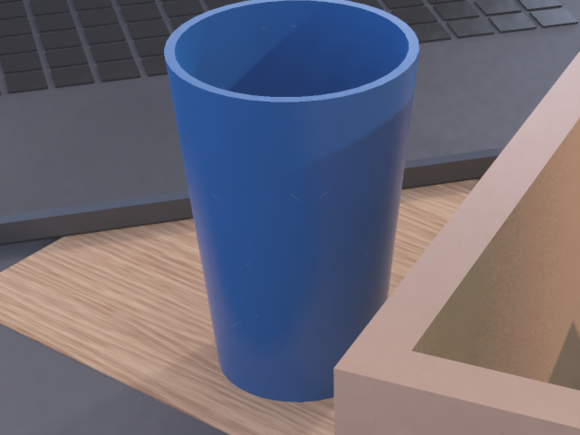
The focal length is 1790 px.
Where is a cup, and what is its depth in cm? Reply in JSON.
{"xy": [293, 178], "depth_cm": 50.4}
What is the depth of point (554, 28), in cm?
76.5
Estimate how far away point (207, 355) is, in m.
0.576
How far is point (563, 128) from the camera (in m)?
0.447
